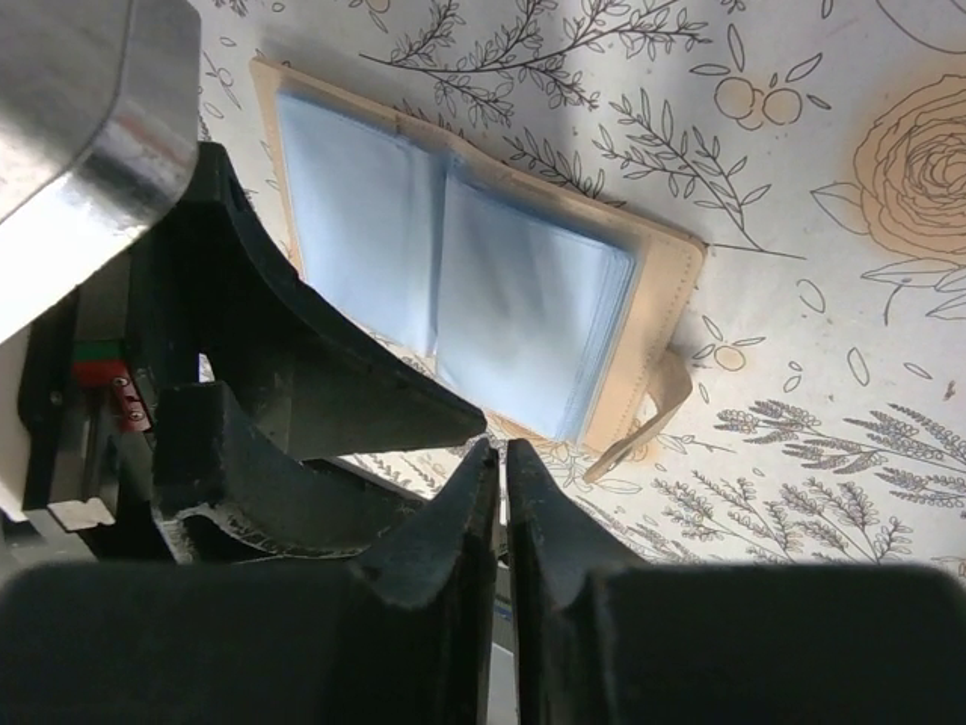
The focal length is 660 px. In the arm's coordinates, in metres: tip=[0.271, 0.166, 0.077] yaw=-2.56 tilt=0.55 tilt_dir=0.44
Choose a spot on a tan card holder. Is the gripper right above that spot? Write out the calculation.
Tan card holder: pixel (643, 366)
Going straight down, the gripper lands at: (617, 300)
Error right in the image ≈ 0.009 m
Error up in the image ≈ -0.030 m
Image right, in the arm's axes = (cos(yaw), sin(yaw)) = (cos(-2.56), sin(-2.56)) = (-0.836, -0.549)
Image up, in the arm's axes = (-sin(yaw), cos(yaw)) = (0.549, -0.836)
Move = error right × image right + error up × image up = 0.009 × (-0.836, -0.549) + (-0.030) × (0.549, -0.836) = (-0.024, 0.020) m
New position = tip + move = (0.271, 0.166) + (-0.024, 0.020) = (0.247, 0.186) m
Length of the move = √((-0.024)² + 0.020²) = 0.031 m
Lined up (within 0.02 m)? 0.031 ≥ 0.02, so no
